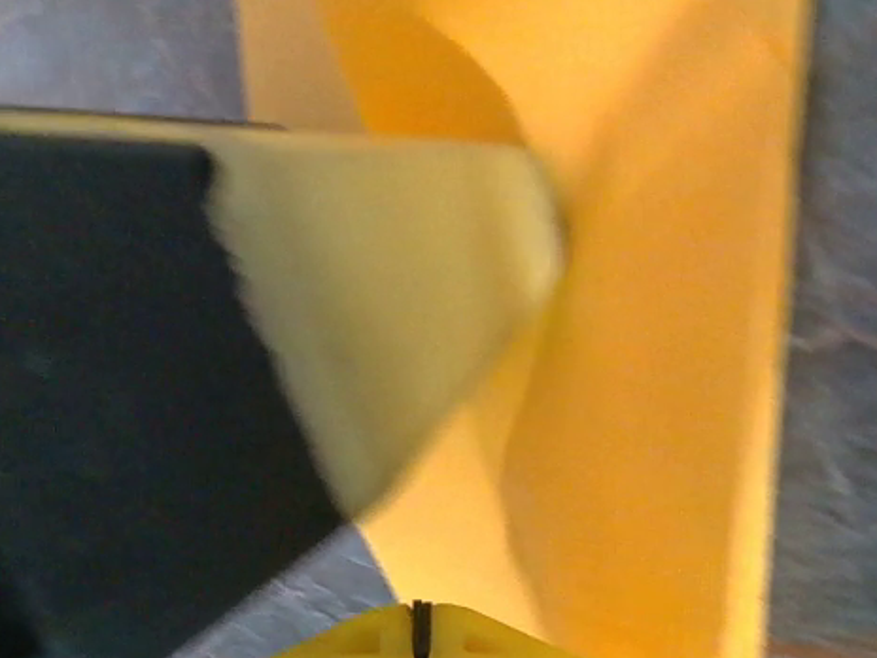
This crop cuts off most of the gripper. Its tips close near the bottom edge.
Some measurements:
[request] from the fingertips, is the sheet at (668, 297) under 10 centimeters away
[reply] Yes.
